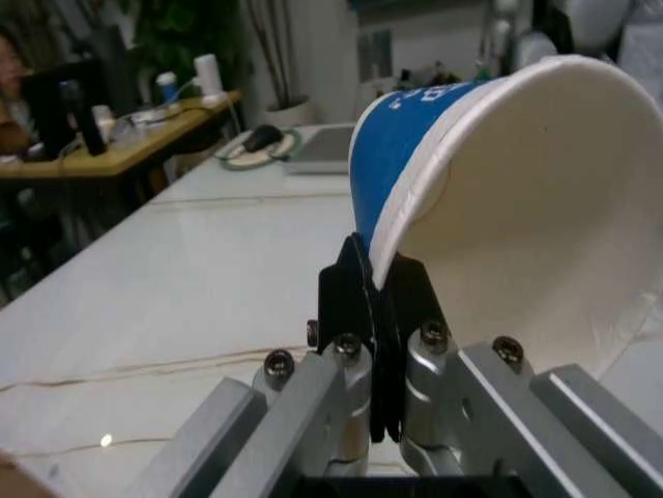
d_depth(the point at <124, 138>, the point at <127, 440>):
961 millimetres.
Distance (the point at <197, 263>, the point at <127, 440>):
246 millimetres.
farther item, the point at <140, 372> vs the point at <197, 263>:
The point at <197, 263>.
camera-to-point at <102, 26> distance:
2765 millimetres.
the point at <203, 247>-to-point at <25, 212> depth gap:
1059 millimetres.
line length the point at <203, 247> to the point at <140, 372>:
213 millimetres.
